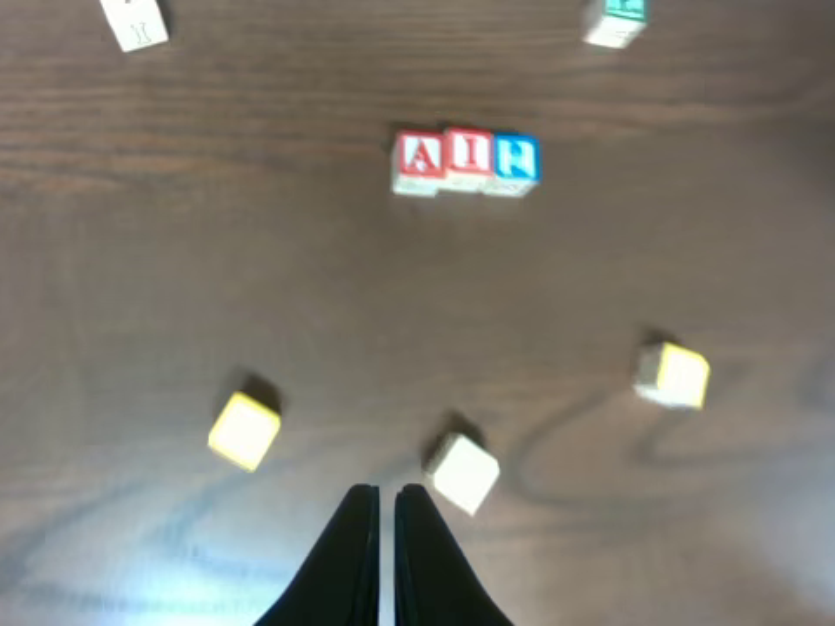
The white block seen at (x=461, y=468) measures 37 mm across.
The camera depth at the white block seen at (x=461, y=468) is 328 mm.
